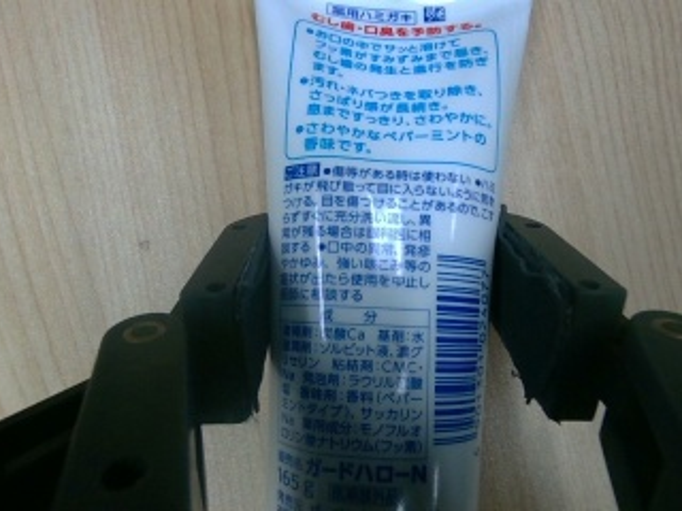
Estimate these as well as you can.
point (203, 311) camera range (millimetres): 71
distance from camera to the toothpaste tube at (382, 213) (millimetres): 81
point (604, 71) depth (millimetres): 108
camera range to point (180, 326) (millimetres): 70
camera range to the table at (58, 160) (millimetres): 114
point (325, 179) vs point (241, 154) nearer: point (325, 179)
